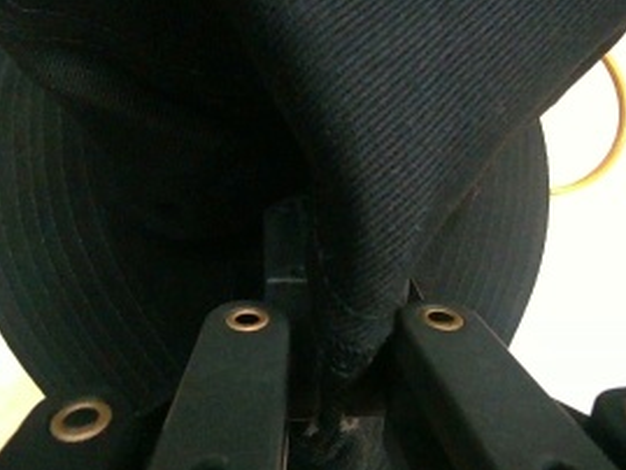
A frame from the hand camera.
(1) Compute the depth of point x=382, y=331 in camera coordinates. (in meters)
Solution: 0.080m
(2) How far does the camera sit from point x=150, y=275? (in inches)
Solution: 6.7in
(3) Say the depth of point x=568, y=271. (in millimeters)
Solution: 357mm
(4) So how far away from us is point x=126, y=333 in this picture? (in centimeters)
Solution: 16.5cm
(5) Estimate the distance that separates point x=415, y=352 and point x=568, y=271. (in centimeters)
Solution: 32.4cm
